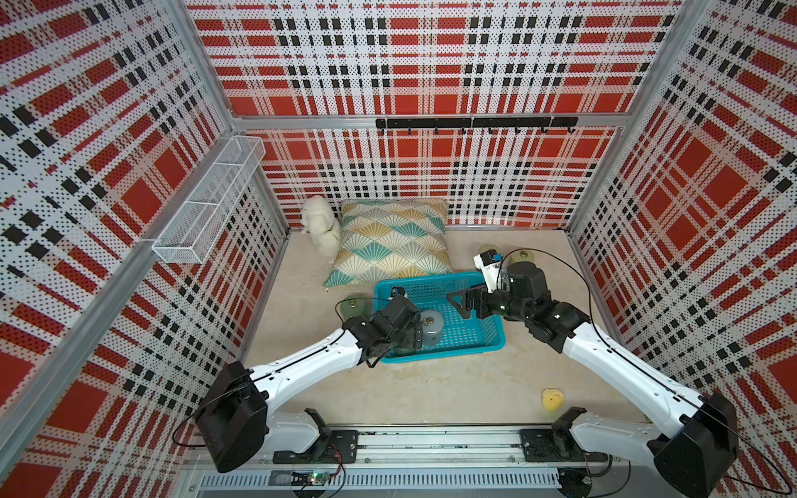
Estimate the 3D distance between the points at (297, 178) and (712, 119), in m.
1.180
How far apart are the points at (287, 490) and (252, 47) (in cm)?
108.3
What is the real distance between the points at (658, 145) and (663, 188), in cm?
12.2
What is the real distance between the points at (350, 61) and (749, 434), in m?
1.236
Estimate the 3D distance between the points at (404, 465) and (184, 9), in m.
1.196
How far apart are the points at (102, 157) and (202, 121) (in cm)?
32.1
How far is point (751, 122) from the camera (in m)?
0.607
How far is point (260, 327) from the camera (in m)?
0.971
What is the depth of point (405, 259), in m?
0.954
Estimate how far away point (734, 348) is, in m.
0.642
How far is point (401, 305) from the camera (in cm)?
62.7
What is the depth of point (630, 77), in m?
0.840
